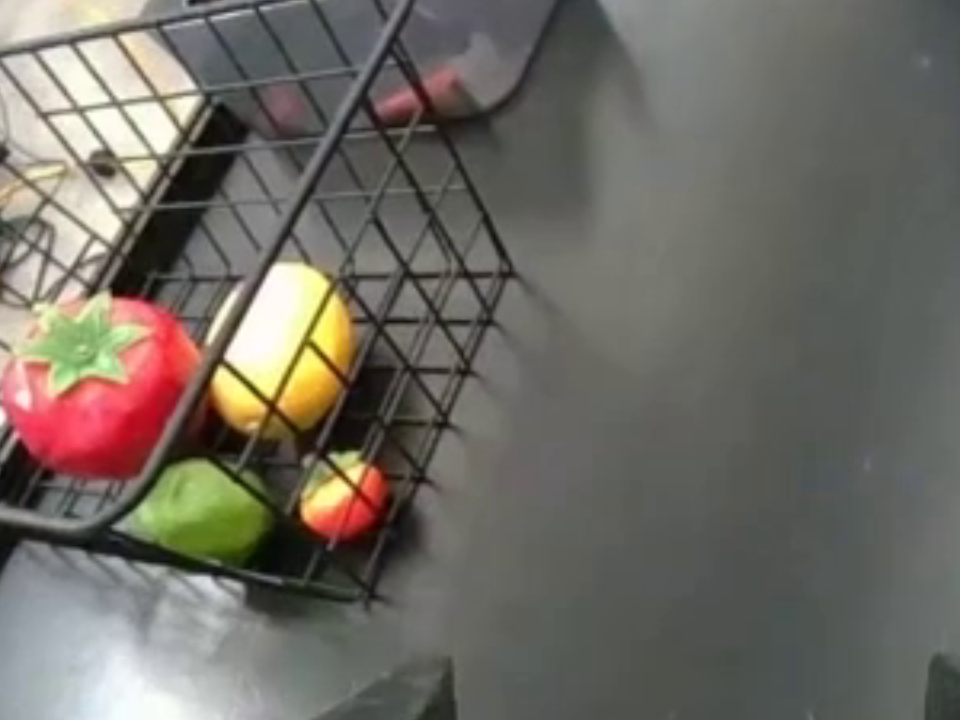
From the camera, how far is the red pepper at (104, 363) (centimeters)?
The camera is separated from the red pepper at (104, 363) by 37 centimeters.
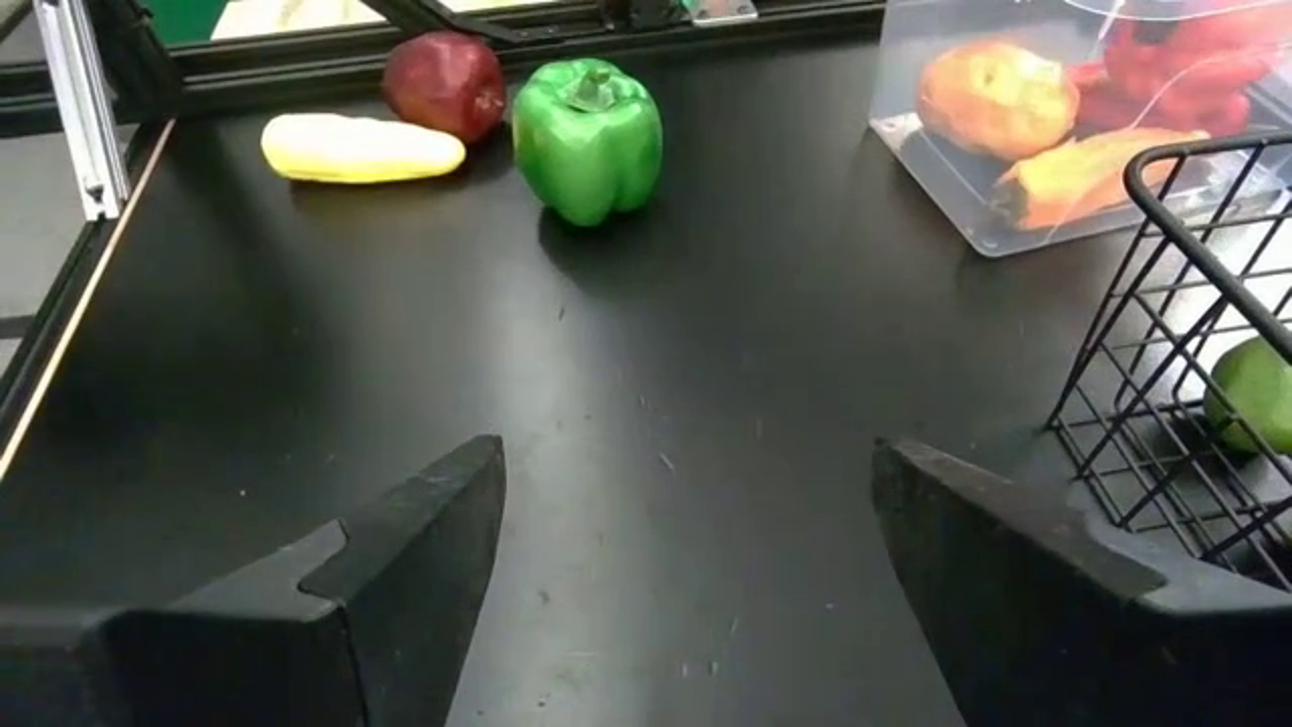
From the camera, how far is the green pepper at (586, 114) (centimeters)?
The camera is separated from the green pepper at (586, 114) by 34 centimeters.
